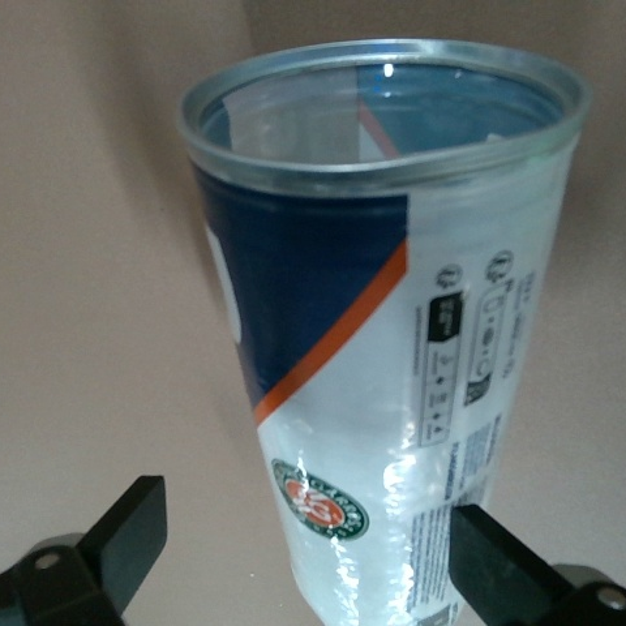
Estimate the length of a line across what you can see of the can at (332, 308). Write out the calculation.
Real span ≈ 13.4 cm
Opposite edges: (280, 515), (401, 40)
Span in the image = √((401 − 280)² + (515 − 40)²) = 490 px
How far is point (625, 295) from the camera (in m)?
0.16
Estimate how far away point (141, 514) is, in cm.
13.3
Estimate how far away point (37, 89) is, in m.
0.14
